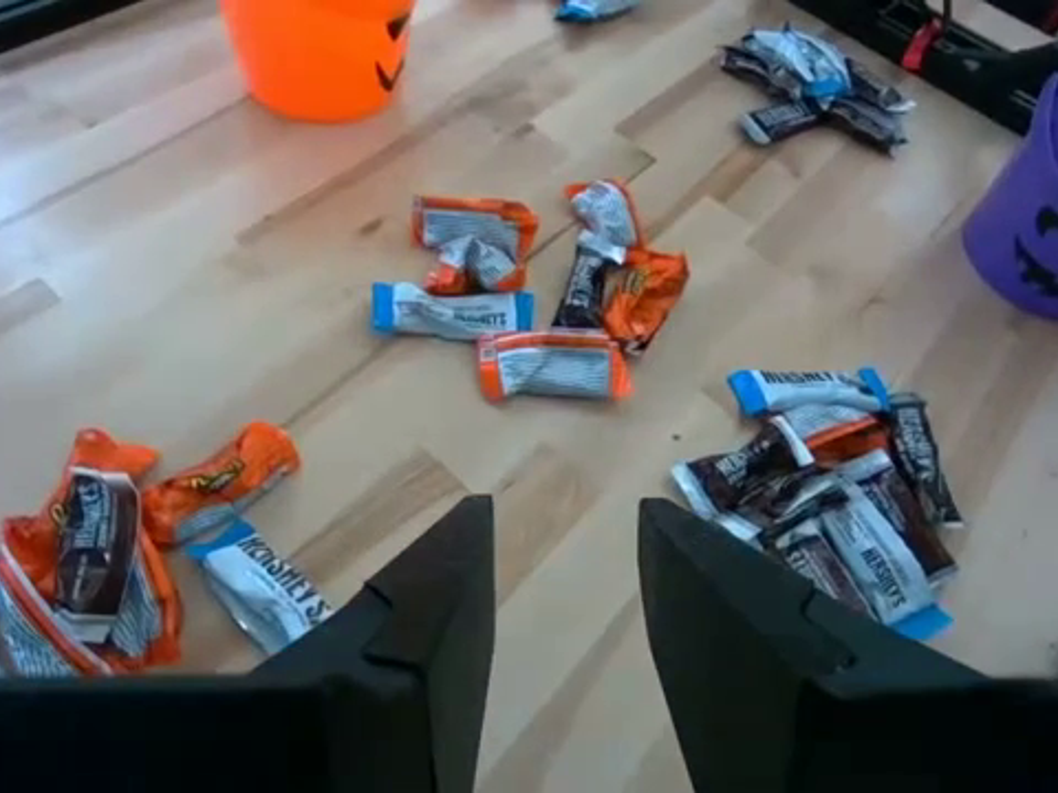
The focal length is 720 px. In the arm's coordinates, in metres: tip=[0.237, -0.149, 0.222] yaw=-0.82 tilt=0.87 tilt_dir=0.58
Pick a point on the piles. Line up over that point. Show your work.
Piles: pixel (523, 302)
Spot straight below the gripper: (427, 703)
Offset right in the picture ≈ 0.043 m
Offset up in the picture ≈ 0.215 m
Picture right, in the arm's axes = (cos(yaw), sin(yaw)) = (cos(-0.82), sin(-0.82)) = (0.682, -0.731)
Picture up, in the arm's axes = (-sin(yaw), cos(yaw)) = (0.731, 0.682)
Move = offset right * picture right + offset up * picture up = 0.043 * (0.682, -0.731) + 0.215 * (0.731, 0.682) = (0.186, 0.115) m
New position = tip + move = (0.237, -0.149) + (0.186, 0.115) = (0.423, -0.034) m
Length of the move = sqrt(0.186^2 + 0.115^2) = 0.219 m
Lined up to begin with (within 0.02 m)? 0.219 >= 0.02, so no
